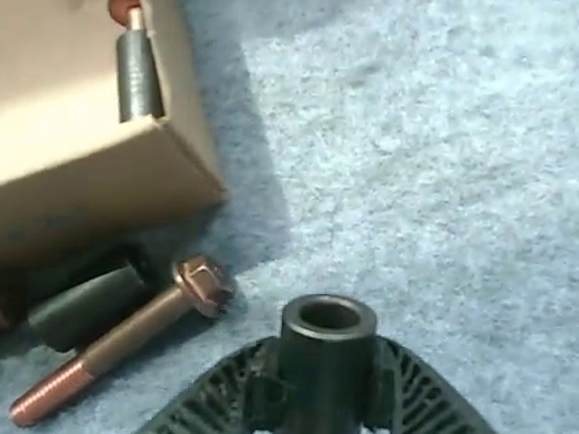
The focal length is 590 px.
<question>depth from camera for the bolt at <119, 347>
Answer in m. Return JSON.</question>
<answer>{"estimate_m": 0.179}</answer>
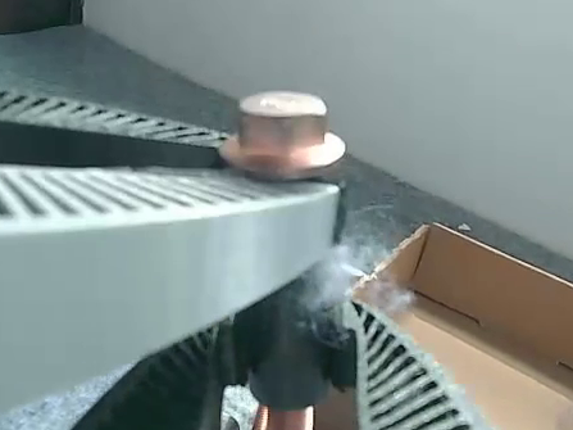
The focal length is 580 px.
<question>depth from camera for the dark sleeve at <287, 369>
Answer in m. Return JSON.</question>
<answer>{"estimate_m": 0.111}</answer>
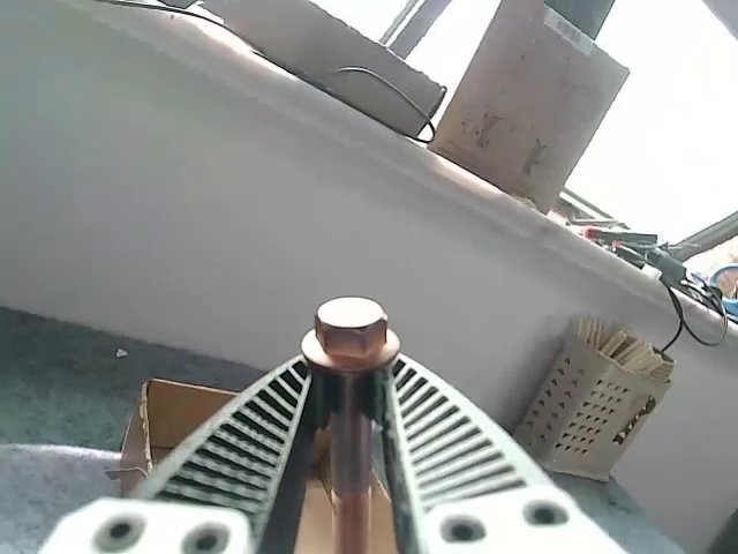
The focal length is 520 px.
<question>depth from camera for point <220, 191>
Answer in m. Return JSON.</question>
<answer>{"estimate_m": 0.444}</answer>
